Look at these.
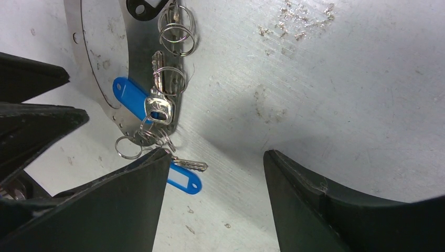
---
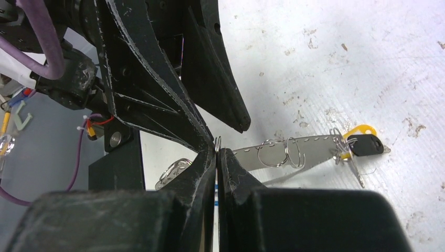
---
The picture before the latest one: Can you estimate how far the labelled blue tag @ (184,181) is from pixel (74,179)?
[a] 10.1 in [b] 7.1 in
b

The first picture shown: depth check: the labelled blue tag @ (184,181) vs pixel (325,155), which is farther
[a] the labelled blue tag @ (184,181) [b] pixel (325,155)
a

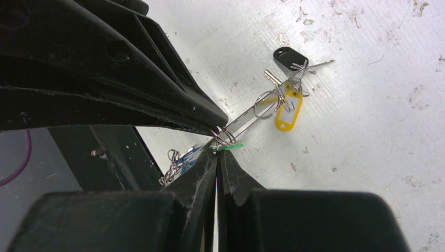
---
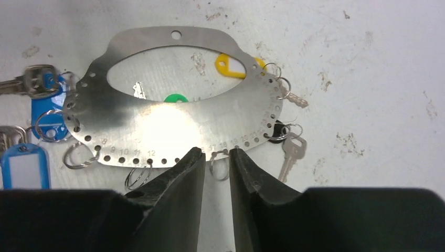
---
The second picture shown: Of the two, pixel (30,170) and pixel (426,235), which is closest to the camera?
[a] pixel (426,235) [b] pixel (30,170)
a

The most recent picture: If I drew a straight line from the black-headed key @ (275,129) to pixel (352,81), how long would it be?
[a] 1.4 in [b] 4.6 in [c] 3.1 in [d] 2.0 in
b

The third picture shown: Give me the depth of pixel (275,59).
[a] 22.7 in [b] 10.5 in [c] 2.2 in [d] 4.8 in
b

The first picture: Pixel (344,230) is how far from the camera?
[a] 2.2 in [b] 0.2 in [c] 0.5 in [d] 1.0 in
a

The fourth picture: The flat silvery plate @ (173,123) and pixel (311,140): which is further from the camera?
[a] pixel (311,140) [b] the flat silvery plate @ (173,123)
a

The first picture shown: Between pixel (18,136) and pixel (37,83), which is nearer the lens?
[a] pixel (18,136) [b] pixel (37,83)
a

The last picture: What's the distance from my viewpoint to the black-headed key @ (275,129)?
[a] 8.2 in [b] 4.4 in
a

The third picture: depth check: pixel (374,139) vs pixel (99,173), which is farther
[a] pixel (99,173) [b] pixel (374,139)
a

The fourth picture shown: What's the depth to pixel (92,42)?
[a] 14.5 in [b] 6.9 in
b

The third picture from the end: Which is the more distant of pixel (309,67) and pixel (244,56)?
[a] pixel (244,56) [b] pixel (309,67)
a

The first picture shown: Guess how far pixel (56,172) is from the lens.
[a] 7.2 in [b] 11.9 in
b

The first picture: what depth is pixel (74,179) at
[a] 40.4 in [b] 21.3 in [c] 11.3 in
c

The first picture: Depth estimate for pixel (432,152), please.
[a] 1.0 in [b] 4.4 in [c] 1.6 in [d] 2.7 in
b

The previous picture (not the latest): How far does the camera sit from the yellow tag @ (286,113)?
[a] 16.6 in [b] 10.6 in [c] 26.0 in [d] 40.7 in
b

